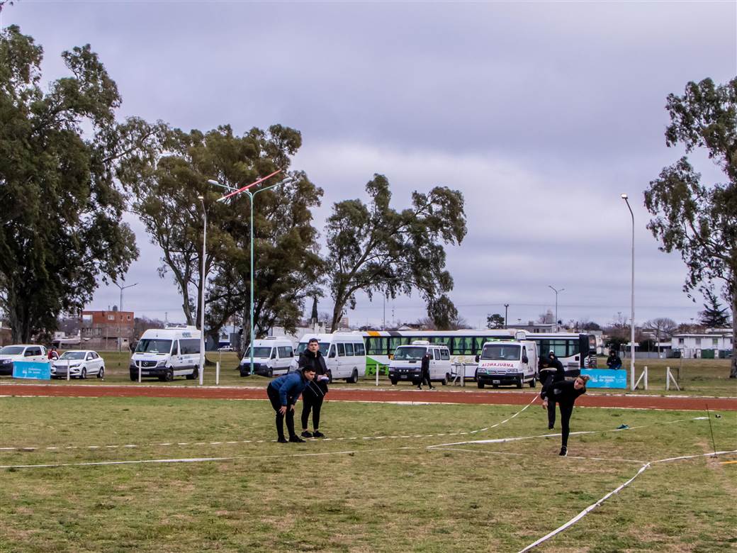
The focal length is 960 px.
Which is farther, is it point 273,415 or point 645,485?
point 273,415

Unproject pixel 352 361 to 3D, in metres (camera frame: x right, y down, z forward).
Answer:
(-0.84, 4.44, 50.16)

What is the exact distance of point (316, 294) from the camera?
67.2 meters

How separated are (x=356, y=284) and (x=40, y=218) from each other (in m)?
24.5

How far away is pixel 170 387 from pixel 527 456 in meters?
28.2

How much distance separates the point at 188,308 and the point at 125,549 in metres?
60.8

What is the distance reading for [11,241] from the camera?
179 feet

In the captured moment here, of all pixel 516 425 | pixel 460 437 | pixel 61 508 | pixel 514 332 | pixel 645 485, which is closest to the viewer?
pixel 61 508

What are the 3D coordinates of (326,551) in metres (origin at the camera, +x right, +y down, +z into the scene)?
(-0.35, 2.27, 7.89)

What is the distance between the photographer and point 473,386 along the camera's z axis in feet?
158

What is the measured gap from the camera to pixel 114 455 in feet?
46.9

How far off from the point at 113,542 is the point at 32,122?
50.3m

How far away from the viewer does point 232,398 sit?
32438mm

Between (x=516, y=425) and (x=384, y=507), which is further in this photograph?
(x=516, y=425)

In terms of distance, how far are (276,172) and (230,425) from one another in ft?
146

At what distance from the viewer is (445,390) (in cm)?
4069

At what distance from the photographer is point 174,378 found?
2099 inches

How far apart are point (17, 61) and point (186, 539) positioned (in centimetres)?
5240

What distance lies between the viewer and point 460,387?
147ft

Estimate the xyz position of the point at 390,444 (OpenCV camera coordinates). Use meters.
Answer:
(0.38, 2.92, 16.66)

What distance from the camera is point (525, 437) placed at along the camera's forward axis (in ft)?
60.0

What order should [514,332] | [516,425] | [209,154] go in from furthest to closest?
[209,154] → [514,332] → [516,425]

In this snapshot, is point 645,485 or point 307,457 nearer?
point 645,485
